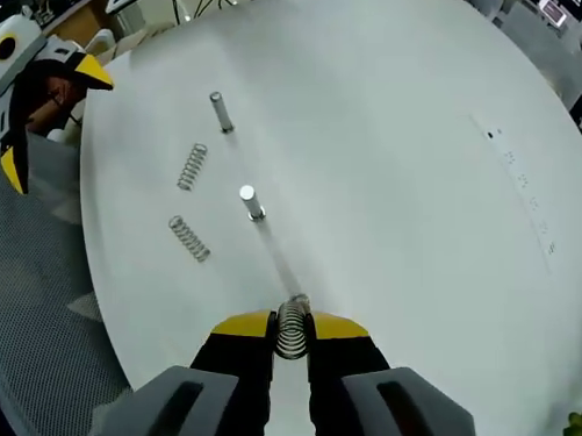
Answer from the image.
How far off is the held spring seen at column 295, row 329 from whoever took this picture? 0.112 m
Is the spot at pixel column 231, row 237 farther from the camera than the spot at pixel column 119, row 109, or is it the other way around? The spot at pixel column 119, row 109
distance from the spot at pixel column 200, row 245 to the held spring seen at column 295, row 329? 0.154 m
